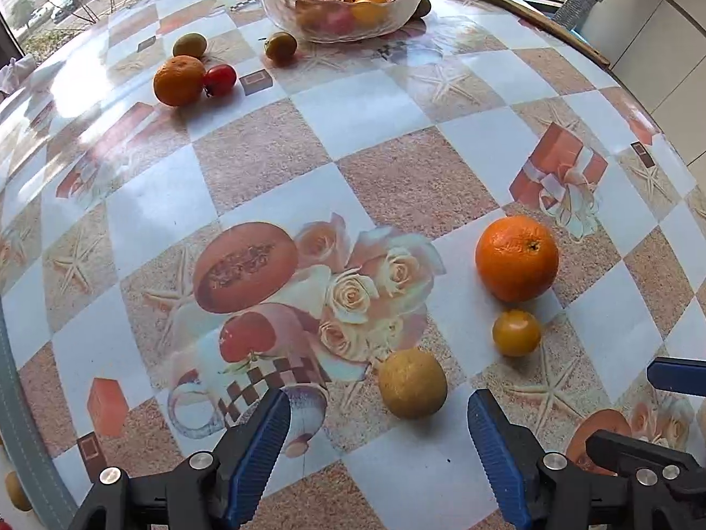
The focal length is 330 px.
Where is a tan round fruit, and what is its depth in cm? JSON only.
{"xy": [412, 383], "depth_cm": 11.8}
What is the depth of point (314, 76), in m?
0.180
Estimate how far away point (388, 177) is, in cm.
16.4
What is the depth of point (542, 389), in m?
0.146
